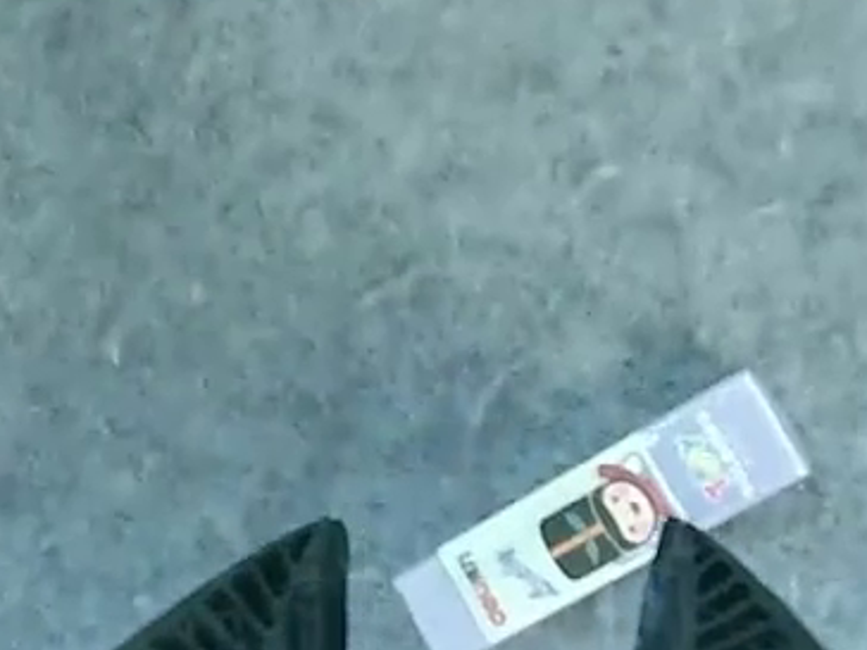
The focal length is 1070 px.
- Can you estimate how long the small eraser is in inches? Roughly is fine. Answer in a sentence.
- I'd put the small eraser at 2 in.
